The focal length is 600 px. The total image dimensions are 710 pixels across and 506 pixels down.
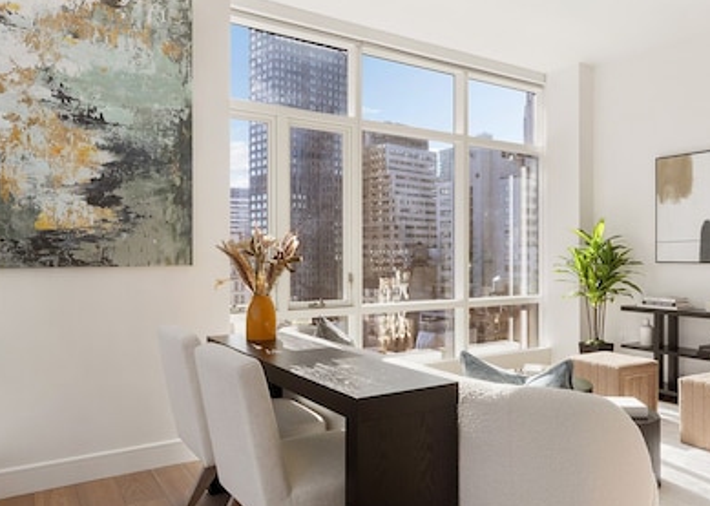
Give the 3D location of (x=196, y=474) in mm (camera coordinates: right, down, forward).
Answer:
(-850, 1190, 3302)

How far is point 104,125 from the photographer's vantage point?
322 centimetres

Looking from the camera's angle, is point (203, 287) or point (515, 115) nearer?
point (203, 287)

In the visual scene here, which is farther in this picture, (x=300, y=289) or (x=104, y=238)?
(x=300, y=289)

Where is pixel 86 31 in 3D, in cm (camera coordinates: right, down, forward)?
(-139, -115, 318)

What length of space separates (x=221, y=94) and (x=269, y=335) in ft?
5.20

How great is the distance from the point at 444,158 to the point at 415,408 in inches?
152

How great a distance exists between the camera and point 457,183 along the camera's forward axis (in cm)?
542

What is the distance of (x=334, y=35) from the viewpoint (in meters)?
4.67

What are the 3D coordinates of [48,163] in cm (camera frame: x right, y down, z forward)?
(-153, -45, 308)

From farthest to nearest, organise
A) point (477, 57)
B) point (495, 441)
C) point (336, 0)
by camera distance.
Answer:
point (477, 57) → point (336, 0) → point (495, 441)

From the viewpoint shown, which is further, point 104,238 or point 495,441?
point 104,238

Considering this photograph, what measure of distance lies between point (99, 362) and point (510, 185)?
13.2 ft

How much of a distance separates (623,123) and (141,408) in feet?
15.2

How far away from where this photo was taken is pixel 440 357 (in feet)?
17.5

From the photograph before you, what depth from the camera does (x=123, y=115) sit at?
3265 millimetres

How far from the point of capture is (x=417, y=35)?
16.2 ft

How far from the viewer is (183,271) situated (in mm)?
3485

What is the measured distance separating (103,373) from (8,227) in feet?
2.88

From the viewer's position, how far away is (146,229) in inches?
131

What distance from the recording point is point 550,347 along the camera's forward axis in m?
5.84

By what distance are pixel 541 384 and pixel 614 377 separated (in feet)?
6.35

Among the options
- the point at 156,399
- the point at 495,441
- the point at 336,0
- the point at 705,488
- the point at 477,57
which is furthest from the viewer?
the point at 477,57
